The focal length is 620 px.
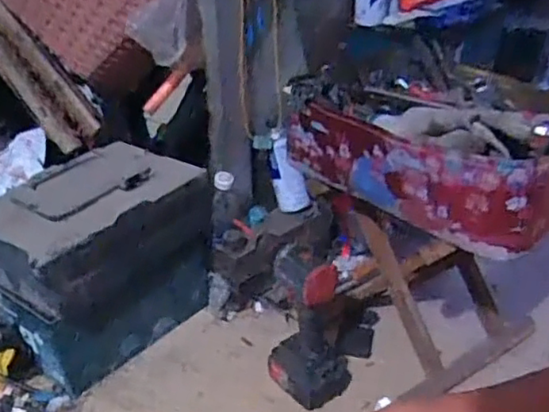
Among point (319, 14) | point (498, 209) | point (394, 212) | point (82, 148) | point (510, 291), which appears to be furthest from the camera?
point (510, 291)

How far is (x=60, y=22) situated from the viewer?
1028 millimetres

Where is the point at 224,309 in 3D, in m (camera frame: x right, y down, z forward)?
(-0.093, 0.193, 1.120)

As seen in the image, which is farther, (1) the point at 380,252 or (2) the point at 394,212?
(1) the point at 380,252

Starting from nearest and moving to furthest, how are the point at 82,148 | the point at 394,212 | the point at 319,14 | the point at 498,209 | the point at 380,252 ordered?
the point at 498,209 < the point at 394,212 < the point at 380,252 < the point at 82,148 < the point at 319,14

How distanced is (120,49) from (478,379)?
76.7 centimetres

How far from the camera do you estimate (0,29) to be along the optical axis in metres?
1.075

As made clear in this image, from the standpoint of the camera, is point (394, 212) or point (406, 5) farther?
point (406, 5)

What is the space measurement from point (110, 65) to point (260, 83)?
0.250m

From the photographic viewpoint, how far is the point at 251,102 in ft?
3.631

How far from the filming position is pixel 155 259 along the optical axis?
102.2cm

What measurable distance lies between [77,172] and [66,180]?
25 mm

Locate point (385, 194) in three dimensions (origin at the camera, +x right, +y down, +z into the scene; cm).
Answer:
(14.3, -1.1, 81.4)

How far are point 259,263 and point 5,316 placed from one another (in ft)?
1.377

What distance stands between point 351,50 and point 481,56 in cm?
33.9

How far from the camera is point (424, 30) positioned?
4.113 ft

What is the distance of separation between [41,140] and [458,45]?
2.700 ft

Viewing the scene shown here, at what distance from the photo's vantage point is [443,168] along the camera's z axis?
72.2cm

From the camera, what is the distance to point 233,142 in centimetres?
111.1

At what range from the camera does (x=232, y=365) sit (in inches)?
39.53

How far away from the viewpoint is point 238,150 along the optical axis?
111.7cm

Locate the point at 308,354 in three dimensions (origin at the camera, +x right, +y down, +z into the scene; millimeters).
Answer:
(50, 219, 883)

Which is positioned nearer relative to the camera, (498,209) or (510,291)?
(498,209)
